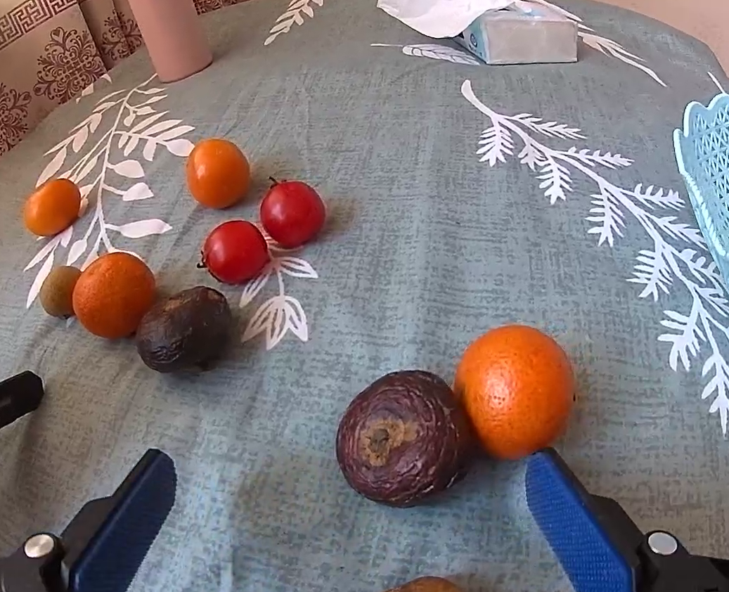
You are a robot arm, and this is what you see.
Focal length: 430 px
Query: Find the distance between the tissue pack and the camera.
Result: 11.5 in
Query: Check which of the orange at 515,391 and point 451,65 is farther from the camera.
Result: Point 451,65
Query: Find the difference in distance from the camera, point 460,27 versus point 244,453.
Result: 5.9 in
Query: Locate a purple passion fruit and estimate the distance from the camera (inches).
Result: 403,436, 4.4 in
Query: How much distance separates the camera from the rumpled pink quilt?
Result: No rumpled pink quilt visible
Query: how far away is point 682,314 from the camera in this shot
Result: 5.8 in
